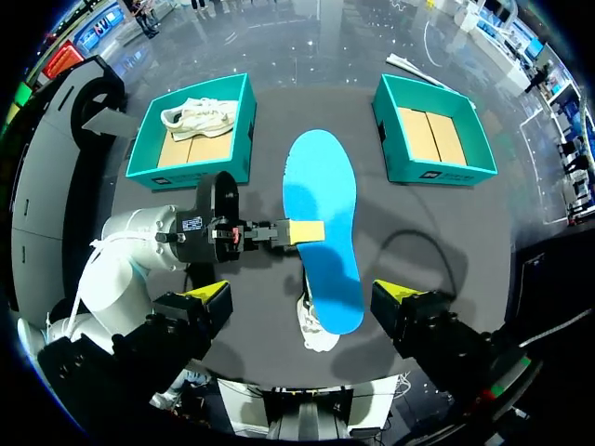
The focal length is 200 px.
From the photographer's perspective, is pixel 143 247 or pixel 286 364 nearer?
pixel 143 247

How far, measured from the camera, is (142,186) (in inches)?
21.50

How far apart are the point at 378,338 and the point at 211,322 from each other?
21.10 inches

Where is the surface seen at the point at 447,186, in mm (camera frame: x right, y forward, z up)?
(474, 510, 90)

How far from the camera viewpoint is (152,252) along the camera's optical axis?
0.200 m

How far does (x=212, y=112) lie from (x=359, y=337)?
76.1 cm

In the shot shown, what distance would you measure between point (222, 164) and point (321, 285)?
1.119ft

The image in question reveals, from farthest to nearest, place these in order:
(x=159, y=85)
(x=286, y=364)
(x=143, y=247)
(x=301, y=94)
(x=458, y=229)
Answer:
(x=159, y=85) → (x=301, y=94) → (x=458, y=229) → (x=286, y=364) → (x=143, y=247)

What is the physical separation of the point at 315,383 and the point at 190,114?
2.879ft

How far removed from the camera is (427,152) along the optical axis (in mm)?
525

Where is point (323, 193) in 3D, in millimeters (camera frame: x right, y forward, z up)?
(26, 228, 23)

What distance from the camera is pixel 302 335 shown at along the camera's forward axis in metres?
0.449

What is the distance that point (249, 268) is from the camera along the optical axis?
48.8cm

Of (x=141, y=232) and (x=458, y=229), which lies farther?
(x=458, y=229)

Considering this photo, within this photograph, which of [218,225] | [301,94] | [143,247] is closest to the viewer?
[218,225]

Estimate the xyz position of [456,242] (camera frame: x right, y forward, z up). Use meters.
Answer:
(0.486, 0.478, -0.092)

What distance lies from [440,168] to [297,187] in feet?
1.317

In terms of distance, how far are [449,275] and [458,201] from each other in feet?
0.802

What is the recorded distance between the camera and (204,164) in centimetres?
40.2

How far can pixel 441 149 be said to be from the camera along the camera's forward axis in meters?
0.524

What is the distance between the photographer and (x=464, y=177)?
43.3 cm

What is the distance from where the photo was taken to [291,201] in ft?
0.749

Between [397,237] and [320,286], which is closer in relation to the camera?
[320,286]
